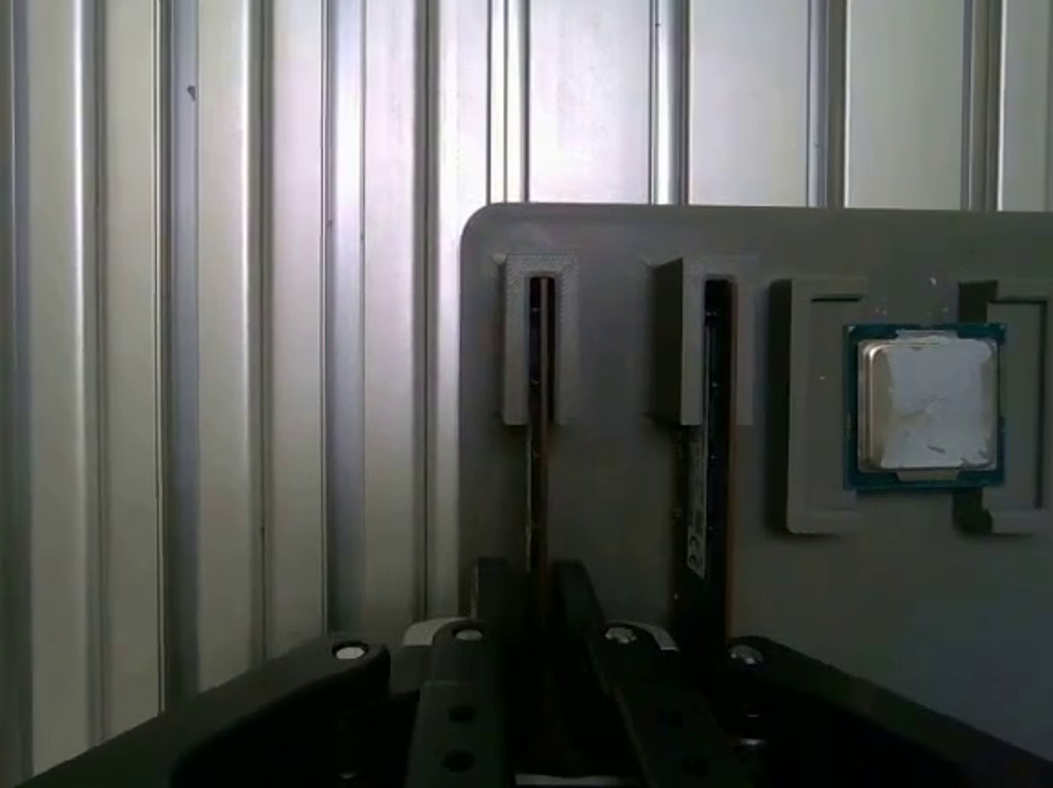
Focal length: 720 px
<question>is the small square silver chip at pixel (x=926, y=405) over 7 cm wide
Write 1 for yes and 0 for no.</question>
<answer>0</answer>
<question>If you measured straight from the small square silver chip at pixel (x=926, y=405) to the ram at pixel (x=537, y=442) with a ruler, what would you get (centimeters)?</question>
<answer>8.7 cm</answer>
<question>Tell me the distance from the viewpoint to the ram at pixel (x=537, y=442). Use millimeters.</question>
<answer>151 mm</answer>
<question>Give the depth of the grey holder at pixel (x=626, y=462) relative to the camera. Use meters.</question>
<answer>0.167 m</answer>
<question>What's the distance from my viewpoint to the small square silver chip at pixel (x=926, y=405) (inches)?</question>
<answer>6.2 in</answer>
